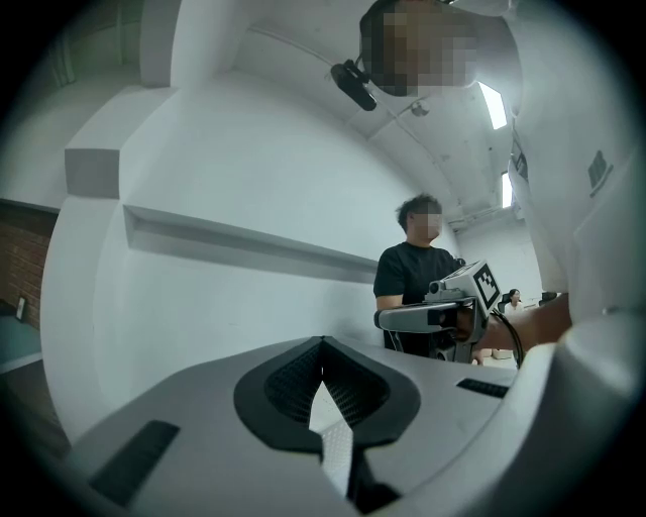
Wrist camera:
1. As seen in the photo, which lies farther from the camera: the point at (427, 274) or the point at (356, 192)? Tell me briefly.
It's the point at (356, 192).
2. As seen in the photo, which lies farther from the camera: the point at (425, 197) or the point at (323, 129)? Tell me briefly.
It's the point at (323, 129).
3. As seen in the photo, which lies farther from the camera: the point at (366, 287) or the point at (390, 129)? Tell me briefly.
It's the point at (390, 129).
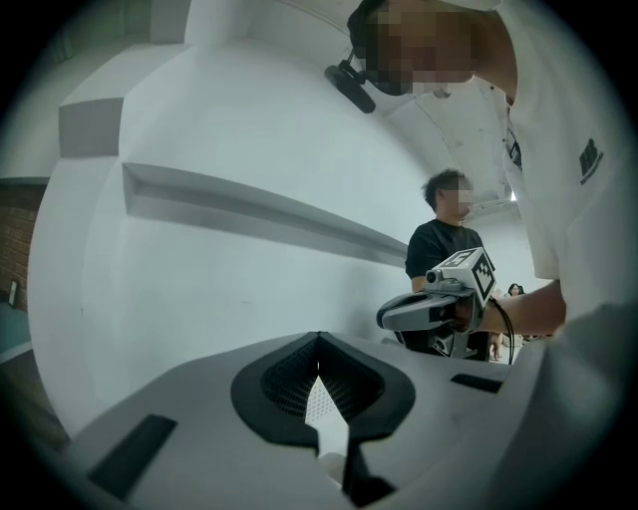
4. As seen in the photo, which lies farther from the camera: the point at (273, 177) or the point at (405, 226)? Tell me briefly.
It's the point at (405, 226).
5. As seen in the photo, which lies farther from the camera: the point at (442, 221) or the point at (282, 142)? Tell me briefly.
It's the point at (442, 221).
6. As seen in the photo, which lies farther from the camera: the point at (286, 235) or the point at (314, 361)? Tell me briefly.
It's the point at (286, 235).
